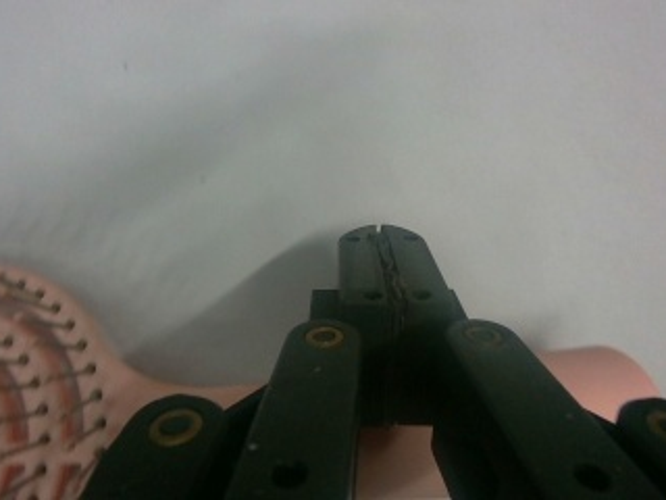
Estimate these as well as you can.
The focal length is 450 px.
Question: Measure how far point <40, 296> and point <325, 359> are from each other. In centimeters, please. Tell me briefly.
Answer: Close to 7.3 cm.

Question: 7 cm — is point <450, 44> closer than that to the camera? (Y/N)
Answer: N

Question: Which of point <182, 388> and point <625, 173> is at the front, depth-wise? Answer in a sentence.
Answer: Point <182, 388> is closer.

